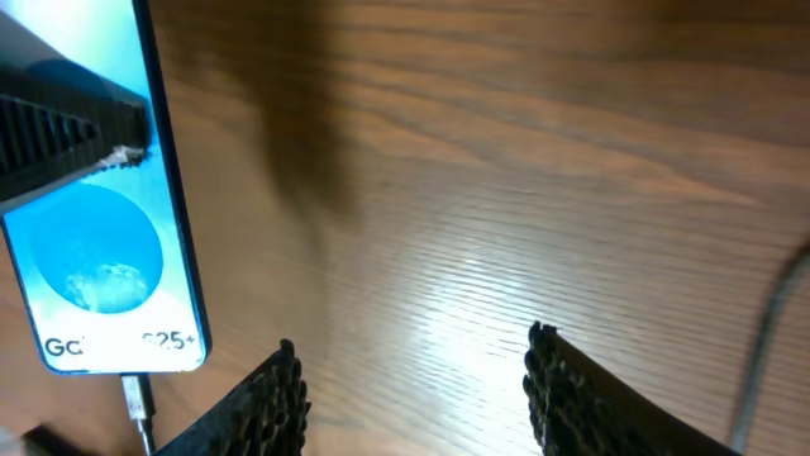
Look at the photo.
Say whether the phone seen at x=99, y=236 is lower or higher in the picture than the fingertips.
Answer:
Higher.
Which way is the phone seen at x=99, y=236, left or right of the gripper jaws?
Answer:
Left.
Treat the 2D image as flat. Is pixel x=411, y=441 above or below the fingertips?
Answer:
Below.
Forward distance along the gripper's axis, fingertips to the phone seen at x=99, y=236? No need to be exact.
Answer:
About 7 cm.
